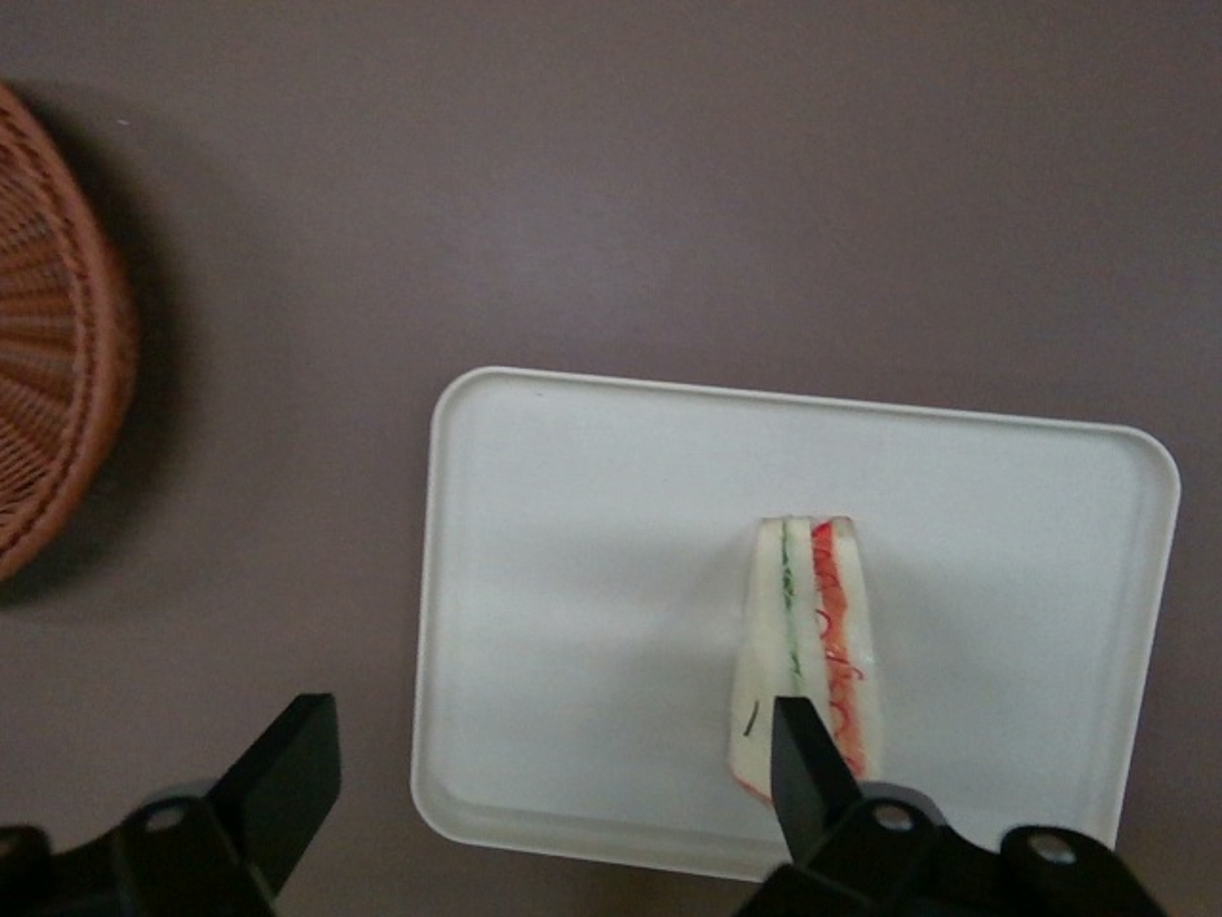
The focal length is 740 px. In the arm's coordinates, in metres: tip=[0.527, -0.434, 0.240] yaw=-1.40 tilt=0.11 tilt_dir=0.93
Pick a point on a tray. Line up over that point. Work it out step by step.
Tray: at (575, 575)
Spot straight below the gripper: (626, 530)
Error right in the picture: about -0.028 m
Error up in the picture: about -0.026 m
Picture right, in the arm's axes = (cos(yaw), sin(yaw)) = (cos(-1.40), sin(-1.40)) = (0.170, -0.985)
Picture up, in the arm's axes = (-sin(yaw), cos(yaw)) = (0.985, 0.170)
Move = error right * picture right + error up * picture up = -0.028 * (0.170, -0.985) + (-0.026) * (0.985, 0.170) = (-0.030, 0.023) m
Target = tip + move = (0.527, -0.434) + (-0.030, 0.023) = (0.497, -0.411) m
Distance to move = sqrt((-0.030)^2 + 0.023^2) = 0.038 m
Lined up before the move (within 0.02 m)? 0.038 >= 0.02, so no
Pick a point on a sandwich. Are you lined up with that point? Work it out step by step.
Sandwich: at (812, 650)
Spot straight below the gripper: (626, 530)
Error right in the picture: about 0.088 m
Error up in the picture: about -0.048 m
Picture right, in the arm's axes = (cos(yaw), sin(yaw)) = (cos(-1.40), sin(-1.40)) = (0.170, -0.985)
Picture up, in the arm's axes = (-sin(yaw), cos(yaw)) = (0.985, 0.170)
Move = error right * picture right + error up * picture up = 0.088 * (0.170, -0.985) + (-0.048) * (0.985, 0.170) = (-0.032, -0.095) m
Target = tip + move = (0.527, -0.434) + (-0.032, -0.095) = (0.495, -0.529) m
Distance to move = sqrt((-0.032)^2 + (-0.095)^2) = 0.100 m
Lined up (within 0.02 m)? 0.100 >= 0.02, so no
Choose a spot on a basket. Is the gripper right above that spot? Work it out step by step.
Basket: at (48, 381)
Spot straight below the gripper: (626, 530)
Error right in the picture: about -0.307 m
Error up in the picture: about 0.082 m
Picture right, in the arm's axes = (cos(yaw), sin(yaw)) = (cos(-1.40), sin(-1.40)) = (0.170, -0.985)
Picture up, in the arm's axes = (-sin(yaw), cos(yaw)) = (0.985, 0.170)
Move = error right * picture right + error up * picture up = -0.307 * (0.170, -0.985) + 0.082 * (0.985, 0.170) = (0.029, 0.316) m
Target = tip + move = (0.527, -0.434) + (0.029, 0.316) = (0.556, -0.118) m
Distance to move = sqrt(0.029^2 + 0.316^2) = 0.317 m
Lined up (within 0.02 m)? 0.317 >= 0.02, so no
